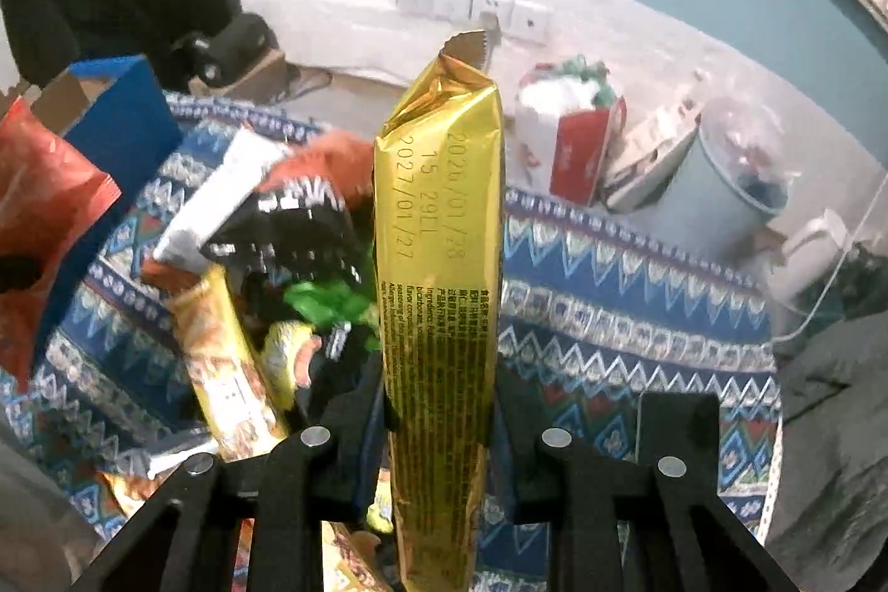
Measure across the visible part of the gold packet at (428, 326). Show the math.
Physical size ≈ 2.7 cm
Opposite edges: (380, 326), (495, 326)
Size in the image = 495 - 380 = 115 px
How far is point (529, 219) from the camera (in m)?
0.30
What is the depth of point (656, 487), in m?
0.06
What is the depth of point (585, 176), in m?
0.71
